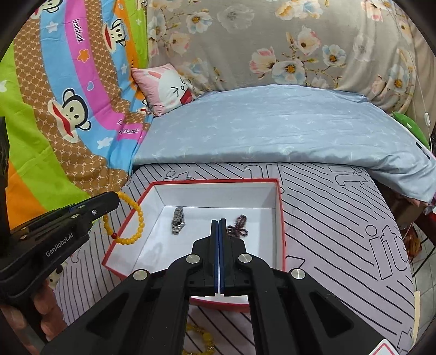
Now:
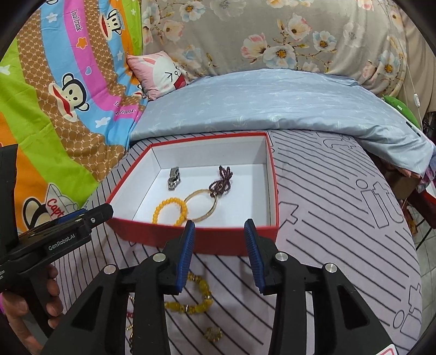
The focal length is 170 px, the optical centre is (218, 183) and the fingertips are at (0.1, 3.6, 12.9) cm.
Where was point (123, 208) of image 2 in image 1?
[125, 253]
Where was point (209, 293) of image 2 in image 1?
[211, 344]
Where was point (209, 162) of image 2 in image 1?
[216, 203]
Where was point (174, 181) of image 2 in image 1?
[178, 225]
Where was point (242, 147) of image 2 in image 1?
[251, 192]
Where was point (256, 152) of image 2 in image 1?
[265, 197]
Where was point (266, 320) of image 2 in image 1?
out of view
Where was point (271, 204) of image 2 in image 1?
[277, 258]
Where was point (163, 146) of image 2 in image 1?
[166, 185]
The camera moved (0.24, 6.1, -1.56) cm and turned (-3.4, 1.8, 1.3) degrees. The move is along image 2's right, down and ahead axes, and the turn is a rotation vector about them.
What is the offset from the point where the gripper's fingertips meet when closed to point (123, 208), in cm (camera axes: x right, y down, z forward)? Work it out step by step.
Same point in image 1: (125, 253)
Lens distortion: too large to triangulate
Depth ≈ 24.1 cm
Right of the camera ≈ -15.4 cm
Down from the camera ≈ 4.0 cm
From the fingertips = (right, down, depth) − fingertips = (-15.4, 4.0, 24.1) − (0.1, 3.6, 12.9) = (-15.5, 0.4, 11.2) cm
Would closing now pinch that exact spot? no
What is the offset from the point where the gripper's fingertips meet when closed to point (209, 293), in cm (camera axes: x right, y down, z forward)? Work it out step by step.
Same point in image 1: (211, 344)
Lens distortion: too large to triangulate
Depth ≈ 15.7 cm
Right of the camera ≈ -1.1 cm
Down from the camera ≈ 12.0 cm
From the fingertips = (right, down, depth) − fingertips = (-1.1, 12.0, 15.7) − (0.1, 3.6, 12.9) = (-1.2, 8.4, 2.8) cm
Would closing now pinch that exact spot? no
